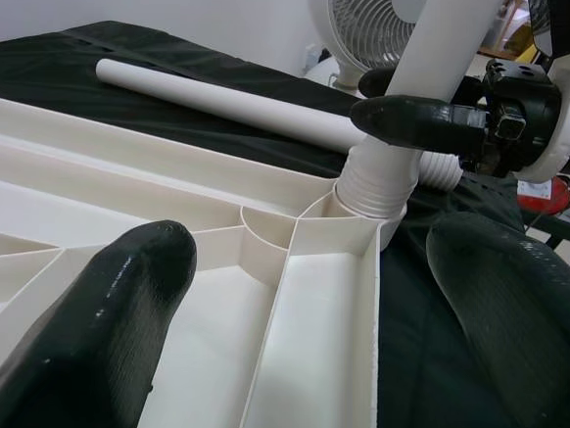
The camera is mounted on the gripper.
Seen from the camera, the spot at pixel 124,276 lies at a depth of 6.8 cm.
Of the two, the spot at pixel 18,125 and the spot at pixel 89,226, the one nearest the camera is the spot at pixel 89,226.
The distance between the lens and the spot at pixel 499,135 is 19.8 cm.
Comparing how far the spot at pixel 75,143 and the spot at pixel 379,8 are from the camera, the farther is the spot at pixel 379,8.
